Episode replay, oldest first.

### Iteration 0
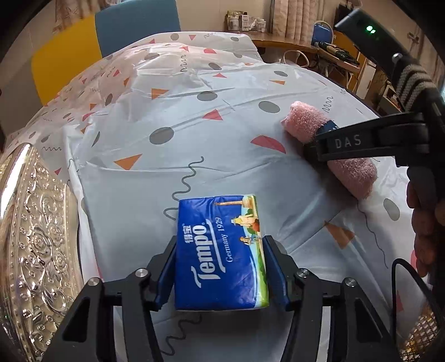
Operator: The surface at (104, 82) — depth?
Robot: roughly 0.293 m
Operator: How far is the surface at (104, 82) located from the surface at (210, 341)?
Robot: roughly 0.530 m

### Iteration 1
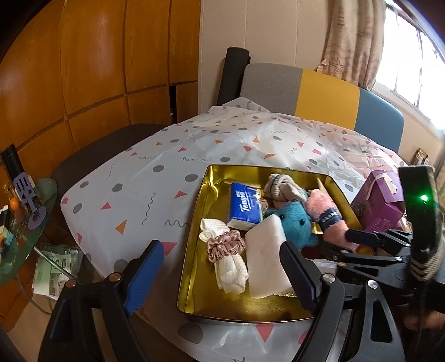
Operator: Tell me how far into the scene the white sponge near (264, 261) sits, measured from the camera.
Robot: roughly 0.184 m
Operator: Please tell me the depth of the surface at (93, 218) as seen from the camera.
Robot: roughly 0.280 m
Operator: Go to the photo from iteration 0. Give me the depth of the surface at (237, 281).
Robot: roughly 0.080 m
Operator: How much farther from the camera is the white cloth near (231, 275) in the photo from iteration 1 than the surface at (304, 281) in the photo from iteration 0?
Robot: 0.130 m
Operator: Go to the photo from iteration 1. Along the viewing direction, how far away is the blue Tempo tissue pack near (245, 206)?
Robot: roughly 0.253 m
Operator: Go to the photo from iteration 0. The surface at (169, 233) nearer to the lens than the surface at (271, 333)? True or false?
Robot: false
